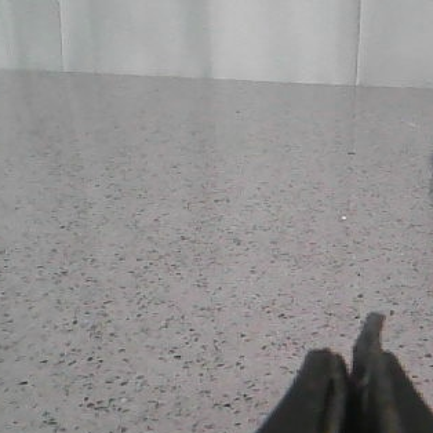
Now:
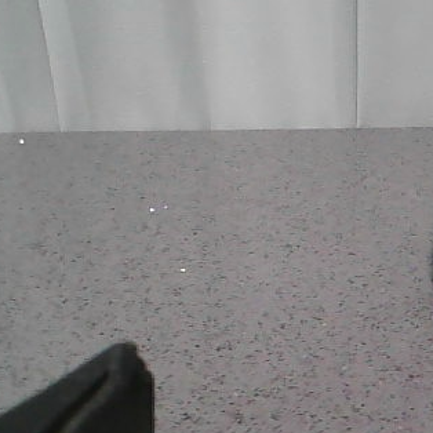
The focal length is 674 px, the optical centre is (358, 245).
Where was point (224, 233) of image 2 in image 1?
[223, 137]
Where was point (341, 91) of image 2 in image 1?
[342, 47]
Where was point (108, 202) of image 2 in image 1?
[108, 114]
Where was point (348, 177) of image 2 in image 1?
[347, 111]
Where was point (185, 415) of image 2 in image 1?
[181, 238]
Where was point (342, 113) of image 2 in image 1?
[342, 72]
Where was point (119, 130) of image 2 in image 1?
[121, 76]
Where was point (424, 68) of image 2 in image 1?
[423, 27]
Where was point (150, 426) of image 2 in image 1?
on the gripper
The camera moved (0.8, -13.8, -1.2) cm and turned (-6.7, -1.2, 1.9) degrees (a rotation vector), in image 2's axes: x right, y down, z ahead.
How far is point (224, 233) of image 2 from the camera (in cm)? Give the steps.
Match in image 1: (223, 137)
Lens distortion: small
With the camera's turn undone = (223, 137) rotated by (6.7, 1.2, -1.9) degrees = (229, 59)
Disparity in y = 59 − 233 = -174 px
Pixels from centre = 59 − 245 = -186 px
Depth = (focal length × move down − pixels from centre × move ahead) ÷ disparity = (674 × (-13.8) − (-186) × (-1.2)) ÷ (-174) = (-9301.2 − 223.2) ÷ (-174) = -9524.4 ÷ (-174) = 54.7 cm
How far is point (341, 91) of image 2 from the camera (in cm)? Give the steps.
Match in image 1: (342, 47)
Lens distortion: small
With the camera's turn undone = (342, 47) rotated by (6.7, 1.2, -1.9) degrees = (348, -42)
Disparity in y = -42 − 91 = -133 px
Pixels from centre = -42 − 245 = -287 px
Depth = (focal length × move down − pixels from centre × move ahead) ÷ disparity = (674 × (-13.8) − (-287) × (-1.2)) ÷ (-133) = (-9301.2 − 344.4) ÷ (-133) = -9645.6 ÷ (-133) = 72.5 cm
